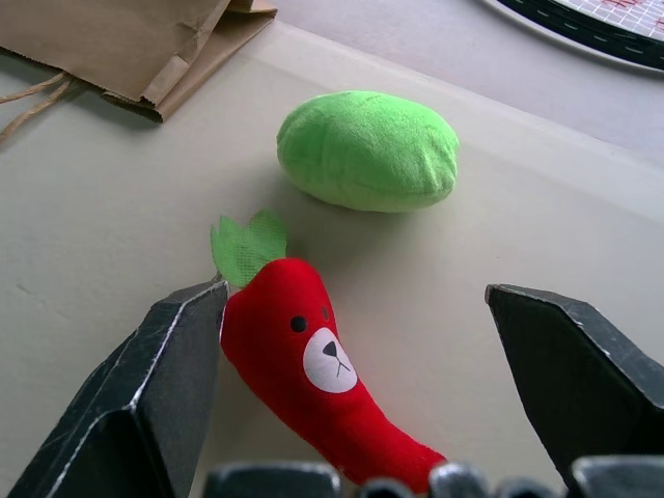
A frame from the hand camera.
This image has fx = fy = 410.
> The green blob @ (365, 150): how wide in centimeters?
Approx. 5.8 centimetres.
> What is the direct line distance between the paper bag @ (148, 51) and the green blob @ (365, 150) in centimeters?
Approx. 16.4 centimetres.
> hey which is further back, the green blob @ (365, 150) or the paper bag
The paper bag.
